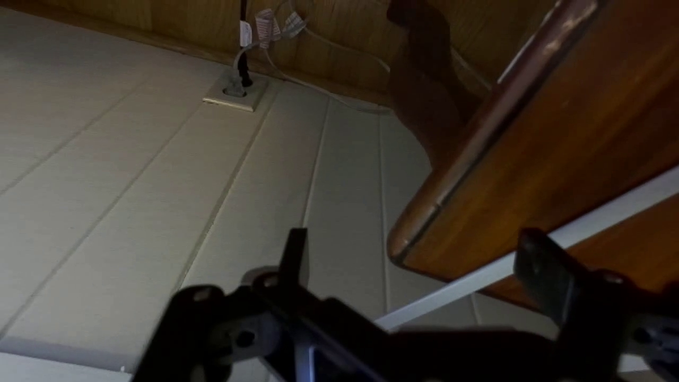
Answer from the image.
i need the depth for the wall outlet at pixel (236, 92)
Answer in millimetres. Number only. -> 538
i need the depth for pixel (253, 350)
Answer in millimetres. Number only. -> 115
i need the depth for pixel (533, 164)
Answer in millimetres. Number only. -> 145
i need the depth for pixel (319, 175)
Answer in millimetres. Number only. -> 450
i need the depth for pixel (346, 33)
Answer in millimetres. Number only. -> 593
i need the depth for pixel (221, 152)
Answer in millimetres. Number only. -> 437
